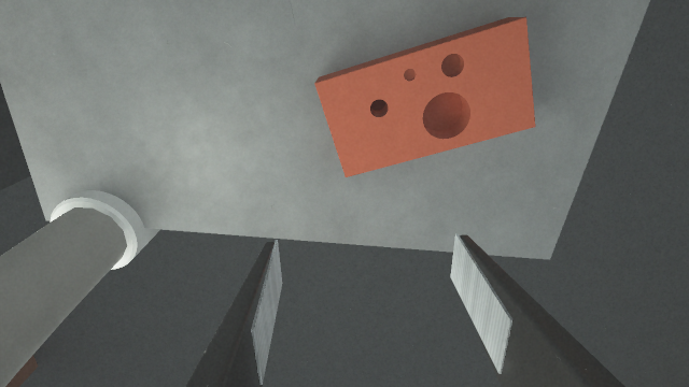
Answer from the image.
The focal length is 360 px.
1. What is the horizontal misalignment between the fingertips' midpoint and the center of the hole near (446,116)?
7 cm.
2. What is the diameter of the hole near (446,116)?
4 cm.
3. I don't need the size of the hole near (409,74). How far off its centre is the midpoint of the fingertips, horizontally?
5 cm.
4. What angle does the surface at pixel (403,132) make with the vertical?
90°.
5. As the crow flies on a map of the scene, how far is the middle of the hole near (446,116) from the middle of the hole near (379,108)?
6 cm.
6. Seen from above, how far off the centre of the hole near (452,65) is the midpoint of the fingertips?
8 cm.
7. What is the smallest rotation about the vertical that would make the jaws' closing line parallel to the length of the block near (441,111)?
16°.
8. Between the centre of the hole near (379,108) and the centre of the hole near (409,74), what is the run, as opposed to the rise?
4 cm.
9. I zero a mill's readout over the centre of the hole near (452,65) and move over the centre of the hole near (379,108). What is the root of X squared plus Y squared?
6 cm.
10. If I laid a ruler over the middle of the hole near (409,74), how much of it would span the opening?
1 cm.
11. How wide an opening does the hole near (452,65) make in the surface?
2 cm.
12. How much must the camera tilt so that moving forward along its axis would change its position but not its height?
64°.
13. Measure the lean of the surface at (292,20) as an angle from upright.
90°.
